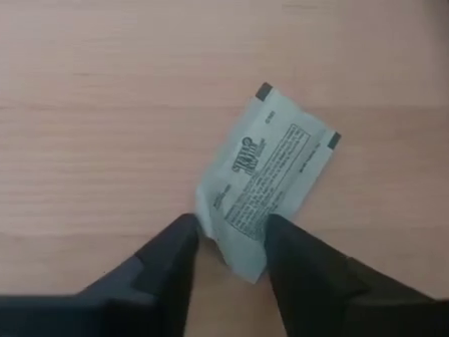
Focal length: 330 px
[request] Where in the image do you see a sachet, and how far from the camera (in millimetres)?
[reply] (x=267, y=189), 110 millimetres
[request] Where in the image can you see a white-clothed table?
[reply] white-clothed table not found
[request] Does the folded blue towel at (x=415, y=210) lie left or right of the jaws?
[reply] can't see any folded blue towel
